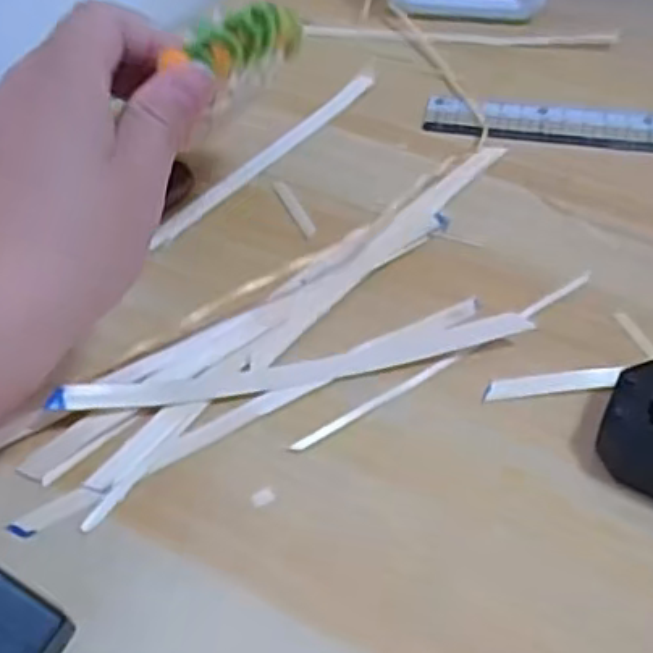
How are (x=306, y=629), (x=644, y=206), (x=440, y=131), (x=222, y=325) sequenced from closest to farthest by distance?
(x=306, y=629) → (x=222, y=325) → (x=644, y=206) → (x=440, y=131)

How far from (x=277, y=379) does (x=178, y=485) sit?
0.176 feet

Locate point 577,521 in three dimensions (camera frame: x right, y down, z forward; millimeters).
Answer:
(80, 62, 296)

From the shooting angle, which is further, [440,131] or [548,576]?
[440,131]

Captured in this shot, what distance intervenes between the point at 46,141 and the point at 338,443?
13.6cm

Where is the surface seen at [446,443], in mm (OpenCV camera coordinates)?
(41, 40, 323)

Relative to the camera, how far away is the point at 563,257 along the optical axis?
38.4 cm

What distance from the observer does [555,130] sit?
1.462 feet

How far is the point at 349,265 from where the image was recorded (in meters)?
0.38

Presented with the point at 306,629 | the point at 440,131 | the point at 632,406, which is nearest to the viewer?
the point at 306,629

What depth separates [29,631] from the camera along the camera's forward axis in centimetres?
24.7

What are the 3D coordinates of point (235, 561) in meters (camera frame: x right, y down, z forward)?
(-0.029, 0.074, 0.295)

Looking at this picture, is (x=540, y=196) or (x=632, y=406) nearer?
(x=632, y=406)

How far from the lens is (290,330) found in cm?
35.6

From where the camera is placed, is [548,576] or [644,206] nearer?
[548,576]

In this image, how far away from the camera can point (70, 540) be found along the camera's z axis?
30.2 cm

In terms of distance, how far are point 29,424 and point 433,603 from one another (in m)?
0.15

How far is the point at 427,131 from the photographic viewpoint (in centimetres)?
45.1

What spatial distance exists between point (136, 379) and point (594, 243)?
0.19 meters

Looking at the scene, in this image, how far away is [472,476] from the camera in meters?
0.31

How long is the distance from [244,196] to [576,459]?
190 millimetres

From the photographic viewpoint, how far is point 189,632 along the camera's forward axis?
0.908 ft

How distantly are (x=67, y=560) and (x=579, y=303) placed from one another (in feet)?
0.69
